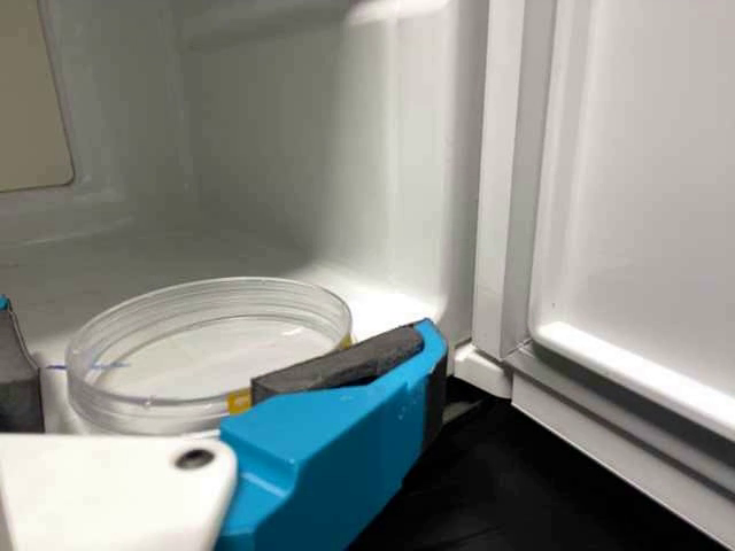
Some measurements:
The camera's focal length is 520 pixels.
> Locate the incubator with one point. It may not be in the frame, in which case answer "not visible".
346,172
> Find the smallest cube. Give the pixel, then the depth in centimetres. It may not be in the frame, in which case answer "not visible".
not visible
